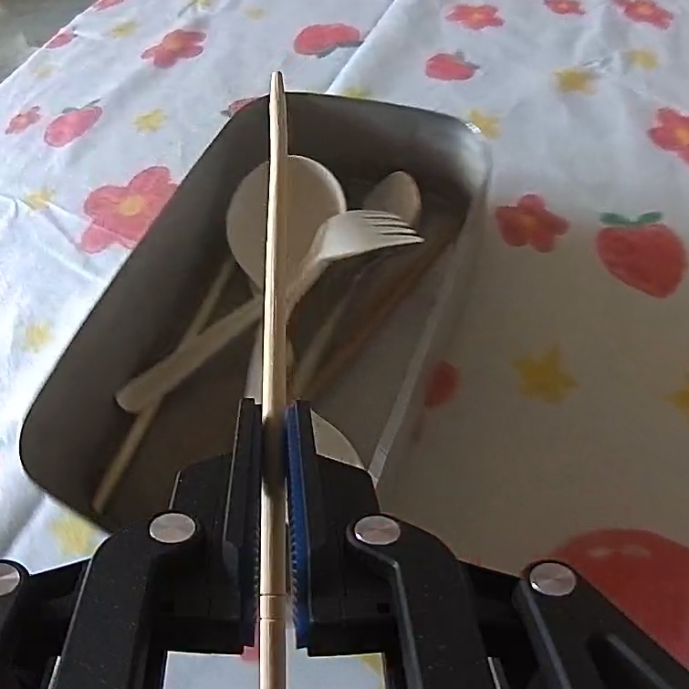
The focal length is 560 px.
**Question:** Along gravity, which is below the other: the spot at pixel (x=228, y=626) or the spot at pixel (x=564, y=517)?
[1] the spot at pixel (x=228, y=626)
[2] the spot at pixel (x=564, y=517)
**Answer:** 2

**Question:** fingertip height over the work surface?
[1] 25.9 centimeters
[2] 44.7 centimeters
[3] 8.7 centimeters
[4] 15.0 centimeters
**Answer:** 3

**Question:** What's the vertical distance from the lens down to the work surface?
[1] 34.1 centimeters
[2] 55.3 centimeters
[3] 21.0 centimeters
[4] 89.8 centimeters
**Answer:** 3

